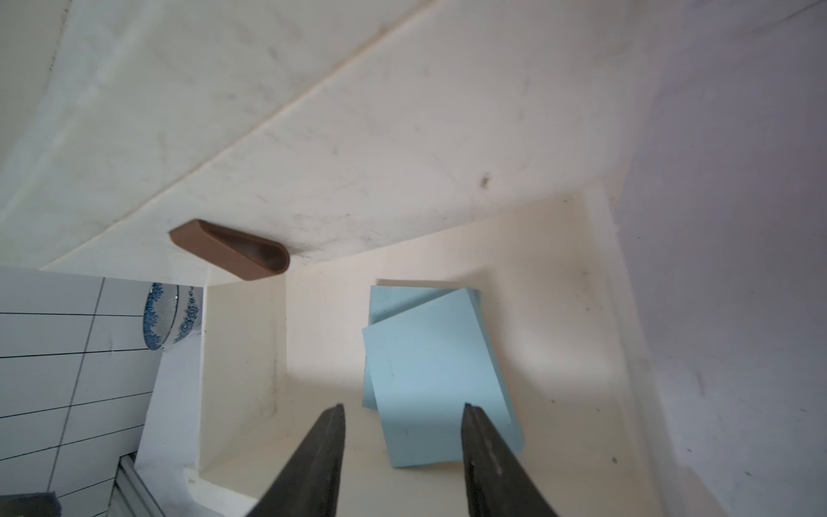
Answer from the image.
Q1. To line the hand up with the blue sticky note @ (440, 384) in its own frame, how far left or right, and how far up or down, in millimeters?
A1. right 20 and down 39

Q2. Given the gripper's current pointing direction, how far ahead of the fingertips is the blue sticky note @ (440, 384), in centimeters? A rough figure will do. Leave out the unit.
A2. 5

